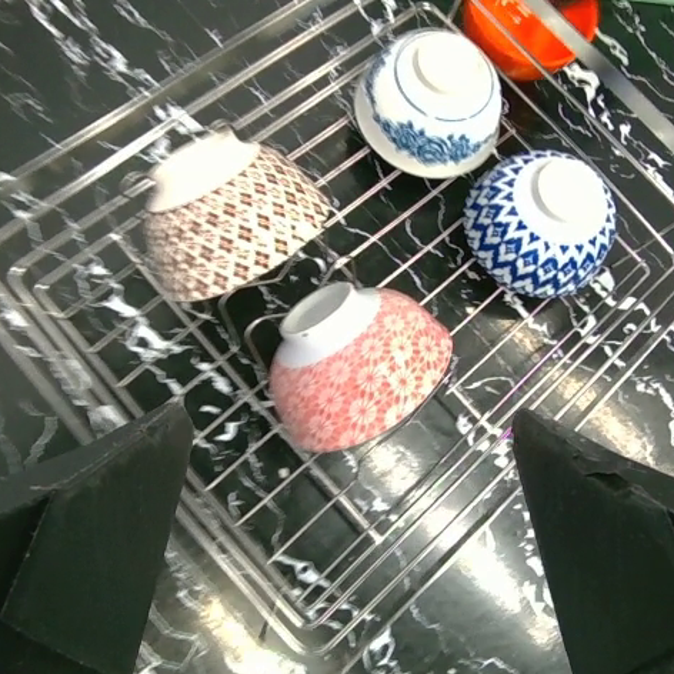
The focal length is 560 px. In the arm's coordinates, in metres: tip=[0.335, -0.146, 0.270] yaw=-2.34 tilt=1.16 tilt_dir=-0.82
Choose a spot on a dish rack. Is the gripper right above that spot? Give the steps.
Dish rack: at (332, 541)
Going straight down, the gripper lands at: (312, 477)
Offset right in the picture ≈ 0.015 m
Offset up in the picture ≈ -0.044 m
Picture right, in the arm's axes = (cos(yaw), sin(yaw)) = (cos(-2.34), sin(-2.34)) = (-0.696, -0.718)
Picture up, in the arm's axes = (-sin(yaw), cos(yaw)) = (0.718, -0.696)
Move = offset right · picture right + offset up · picture up = 0.015 · (-0.696, -0.718) + (-0.044) · (0.718, -0.696) = (-0.042, 0.020) m
Target = tip + move = (0.335, -0.146) + (-0.042, 0.020) = (0.293, -0.126) m
Distance to move = √((-0.042)² + 0.020²) = 0.047 m
Lined up (within 0.02 m)? 0.047 ≥ 0.02, so no
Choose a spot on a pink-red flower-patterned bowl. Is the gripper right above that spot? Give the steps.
Pink-red flower-patterned bowl: at (363, 356)
Going straight down, the gripper lands at: (312, 477)
Offset right in the picture ≈ 0.019 m
Offset up in the picture ≈ 0.053 m
Picture right, in the arm's axes = (cos(yaw), sin(yaw)) = (cos(-2.34), sin(-2.34)) = (-0.696, -0.718)
Picture up, in the arm's axes = (-sin(yaw), cos(yaw)) = (0.718, -0.696)
Move = offset right · picture right + offset up · picture up = 0.019 · (-0.696, -0.718) + 0.053 · (0.718, -0.696) = (0.025, -0.051) m
Target = tip + move = (0.335, -0.146) + (0.025, -0.051) = (0.360, -0.197) m
Distance to move = √(0.025² + (-0.051)²) = 0.057 m
Lined up (within 0.02 m)? 0.057 ≥ 0.02, so no
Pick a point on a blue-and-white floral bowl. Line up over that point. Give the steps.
Blue-and-white floral bowl: at (430, 93)
Going straight down, the gripper lands at: (312, 477)
Offset right in the picture ≈ 0.071 m
Offset up in the picture ≈ 0.258 m
Picture right, in the arm's axes = (cos(yaw), sin(yaw)) = (cos(-2.34), sin(-2.34)) = (-0.696, -0.718)
Picture up, in the arm's axes = (-sin(yaw), cos(yaw)) = (0.718, -0.696)
Move = offset right · picture right + offset up · picture up = 0.071 · (-0.696, -0.718) + 0.258 · (0.718, -0.696) = (0.136, -0.231) m
Target = tip + move = (0.335, -0.146) + (0.136, -0.231) = (0.471, -0.377) m
Distance to move = √(0.136² + (-0.231)²) = 0.268 m
Lined up to begin with (within 0.02 m)? 0.268 ≥ 0.02, so no
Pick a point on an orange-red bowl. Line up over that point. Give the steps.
Orange-red bowl: at (544, 50)
Going straight down, the gripper lands at: (312, 477)
Offset right in the picture ≈ 0.174 m
Offset up in the picture ≈ 0.335 m
Picture right, in the arm's axes = (cos(yaw), sin(yaw)) = (cos(-2.34), sin(-2.34)) = (-0.696, -0.718)
Picture up, in the arm's axes = (-sin(yaw), cos(yaw)) = (0.718, -0.696)
Move = offset right · picture right + offset up · picture up = 0.174 · (-0.696, -0.718) + 0.335 · (0.718, -0.696) = (0.119, -0.358) m
Target = tip + move = (0.335, -0.146) + (0.119, -0.358) = (0.454, -0.504) m
Distance to move = √(0.119² + (-0.358)²) = 0.377 m
Lined up to begin with (within 0.02 m)? 0.377 ≥ 0.02, so no
